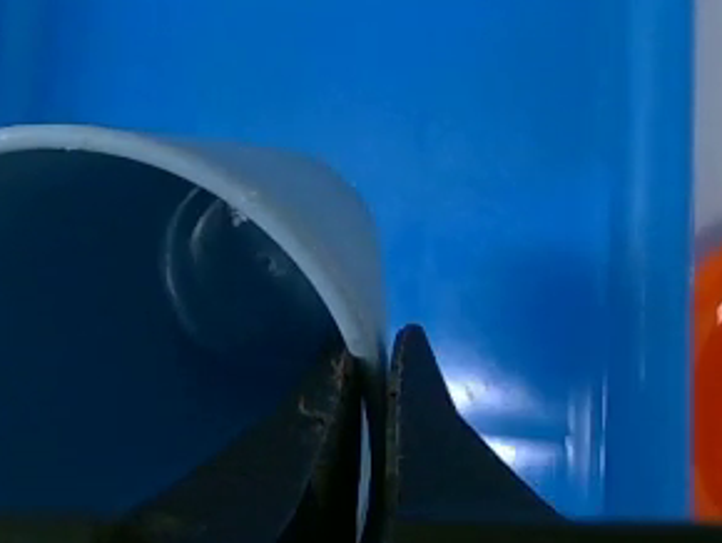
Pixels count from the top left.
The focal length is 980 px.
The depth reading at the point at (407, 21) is 43 cm.
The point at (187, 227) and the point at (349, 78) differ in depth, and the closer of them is the point at (187, 227).
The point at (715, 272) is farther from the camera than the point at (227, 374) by 14 cm.
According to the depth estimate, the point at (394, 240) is 42 cm from the camera.
